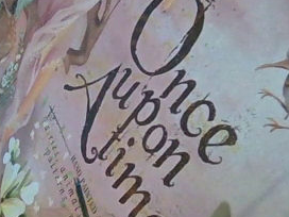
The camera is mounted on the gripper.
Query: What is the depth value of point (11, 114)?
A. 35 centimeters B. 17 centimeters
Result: B
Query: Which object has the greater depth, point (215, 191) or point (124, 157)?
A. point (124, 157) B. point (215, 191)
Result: A
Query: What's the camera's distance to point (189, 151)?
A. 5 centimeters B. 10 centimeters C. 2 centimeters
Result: B
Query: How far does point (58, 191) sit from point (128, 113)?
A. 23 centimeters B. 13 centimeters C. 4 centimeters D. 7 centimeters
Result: C
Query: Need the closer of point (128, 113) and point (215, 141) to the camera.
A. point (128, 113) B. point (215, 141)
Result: B
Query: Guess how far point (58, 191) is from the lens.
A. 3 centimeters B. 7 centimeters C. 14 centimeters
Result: C
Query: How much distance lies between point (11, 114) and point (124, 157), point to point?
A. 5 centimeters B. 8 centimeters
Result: B
